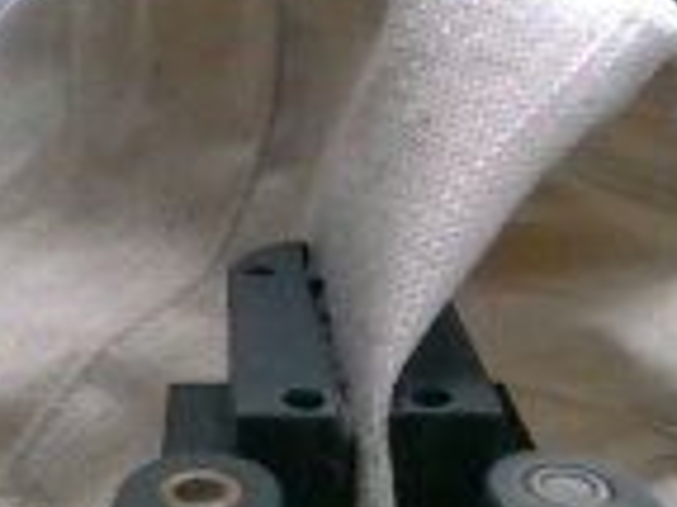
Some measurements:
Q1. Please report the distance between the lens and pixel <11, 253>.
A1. around 0.165 meters

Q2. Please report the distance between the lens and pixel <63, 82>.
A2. around 0.170 meters

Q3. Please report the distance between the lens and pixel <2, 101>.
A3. around 0.172 meters

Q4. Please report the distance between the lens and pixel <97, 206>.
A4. around 0.168 meters

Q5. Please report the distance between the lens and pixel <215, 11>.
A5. around 0.163 meters

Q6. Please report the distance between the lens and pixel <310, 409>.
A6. around 0.085 meters

